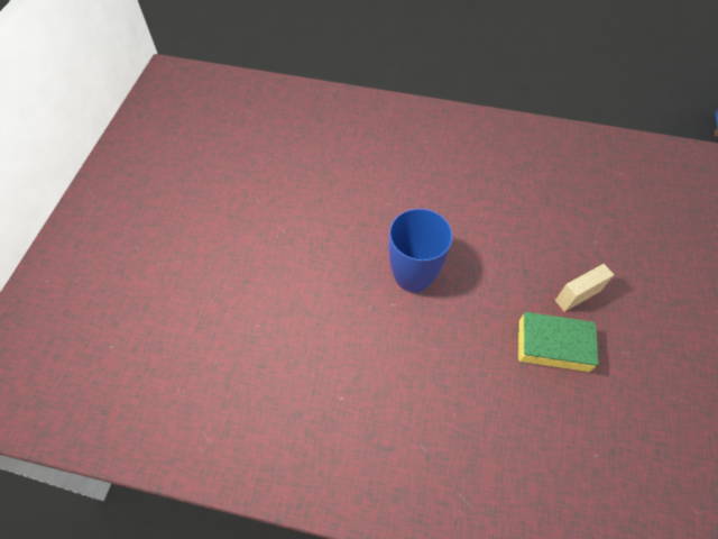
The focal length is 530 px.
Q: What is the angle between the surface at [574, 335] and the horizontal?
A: Around 0 deg
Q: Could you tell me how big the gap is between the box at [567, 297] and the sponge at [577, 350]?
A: Around 0.027 m
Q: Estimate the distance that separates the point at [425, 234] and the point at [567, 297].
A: Around 0.243 m
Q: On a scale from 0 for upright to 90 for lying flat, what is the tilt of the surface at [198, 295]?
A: Around 90 deg
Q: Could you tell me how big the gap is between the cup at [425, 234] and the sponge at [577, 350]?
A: Around 0.145 m
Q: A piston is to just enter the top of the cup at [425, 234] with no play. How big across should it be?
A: Around 0.090 m
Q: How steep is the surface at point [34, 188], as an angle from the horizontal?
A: Around 90 deg
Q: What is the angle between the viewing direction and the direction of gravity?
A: Around 30 deg
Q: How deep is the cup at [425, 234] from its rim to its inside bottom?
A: Around 0.122 m
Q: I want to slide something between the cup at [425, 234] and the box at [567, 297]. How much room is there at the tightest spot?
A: Around 0.191 m
